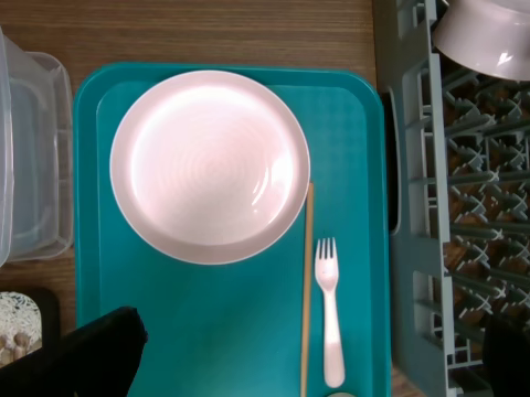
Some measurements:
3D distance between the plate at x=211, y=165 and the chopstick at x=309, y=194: 104 mm
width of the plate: 186 mm
